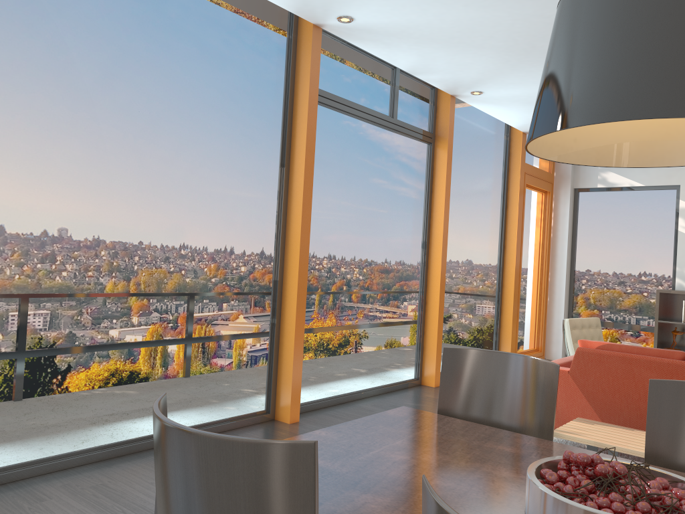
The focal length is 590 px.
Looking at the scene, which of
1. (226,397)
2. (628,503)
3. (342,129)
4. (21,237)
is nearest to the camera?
(628,503)

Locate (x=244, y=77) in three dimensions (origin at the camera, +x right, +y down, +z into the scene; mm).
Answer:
(-728, -1295, 4404)

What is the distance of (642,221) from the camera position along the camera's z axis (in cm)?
832

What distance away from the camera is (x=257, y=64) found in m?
4.50

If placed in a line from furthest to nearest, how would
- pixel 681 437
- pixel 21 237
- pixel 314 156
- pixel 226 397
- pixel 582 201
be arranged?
1. pixel 582 201
2. pixel 314 156
3. pixel 226 397
4. pixel 21 237
5. pixel 681 437

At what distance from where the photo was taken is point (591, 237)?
8.75 meters

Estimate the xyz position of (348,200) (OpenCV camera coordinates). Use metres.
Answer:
(0.05, -0.47, 5.41)

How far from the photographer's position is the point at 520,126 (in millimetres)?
7635

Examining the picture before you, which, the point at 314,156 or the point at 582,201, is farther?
the point at 582,201

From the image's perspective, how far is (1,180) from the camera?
3.14 m

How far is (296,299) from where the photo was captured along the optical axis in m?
4.64

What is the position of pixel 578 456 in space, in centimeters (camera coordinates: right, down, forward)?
(57, 50, 145)

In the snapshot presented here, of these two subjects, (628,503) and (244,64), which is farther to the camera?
(244,64)

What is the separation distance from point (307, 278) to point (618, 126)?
10.8 feet

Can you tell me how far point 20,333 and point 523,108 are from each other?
220 inches

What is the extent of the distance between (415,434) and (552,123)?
120 centimetres

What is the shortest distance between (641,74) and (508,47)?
13.4ft

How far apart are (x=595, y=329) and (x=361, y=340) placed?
2688 millimetres

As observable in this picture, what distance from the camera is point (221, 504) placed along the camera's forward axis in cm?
109

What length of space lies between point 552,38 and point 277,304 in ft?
11.8

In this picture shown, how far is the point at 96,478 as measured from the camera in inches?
131

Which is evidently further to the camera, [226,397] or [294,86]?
[294,86]

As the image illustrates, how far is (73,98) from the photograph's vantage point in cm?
342
